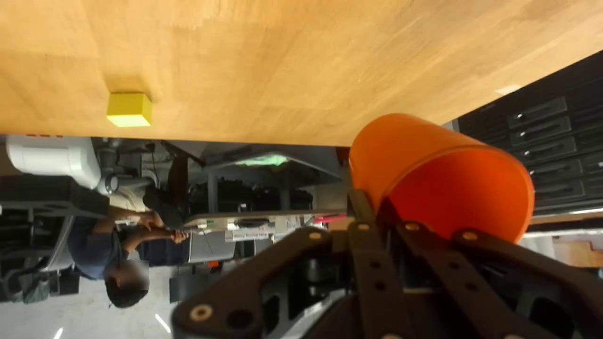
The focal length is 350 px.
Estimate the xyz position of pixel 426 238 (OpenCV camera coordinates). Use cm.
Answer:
(4.3, 2.3, 12.0)

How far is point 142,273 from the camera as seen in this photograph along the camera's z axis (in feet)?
7.291

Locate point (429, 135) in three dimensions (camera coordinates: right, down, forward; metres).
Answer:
(0.058, -0.016, 0.157)

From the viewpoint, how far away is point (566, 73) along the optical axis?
118.6 cm

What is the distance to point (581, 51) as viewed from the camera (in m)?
0.348

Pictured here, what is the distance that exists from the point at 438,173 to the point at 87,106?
369 millimetres

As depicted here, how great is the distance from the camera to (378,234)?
4.84 inches

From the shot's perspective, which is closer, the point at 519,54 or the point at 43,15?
the point at 43,15

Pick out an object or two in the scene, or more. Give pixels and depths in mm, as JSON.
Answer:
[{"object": "cup", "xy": [424, 146], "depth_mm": 148}, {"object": "yellow cube", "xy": [129, 109], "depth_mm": 351}]

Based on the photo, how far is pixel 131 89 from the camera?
35.0cm

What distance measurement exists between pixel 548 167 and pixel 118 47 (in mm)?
1385

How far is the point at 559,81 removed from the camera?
120.7 centimetres

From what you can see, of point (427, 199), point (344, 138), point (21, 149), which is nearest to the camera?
point (427, 199)

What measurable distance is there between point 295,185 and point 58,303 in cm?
276.1

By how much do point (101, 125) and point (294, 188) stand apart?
2.474 meters

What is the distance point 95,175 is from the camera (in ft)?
5.979

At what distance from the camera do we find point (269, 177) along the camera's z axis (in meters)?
2.558

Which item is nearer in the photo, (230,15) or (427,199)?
(427,199)
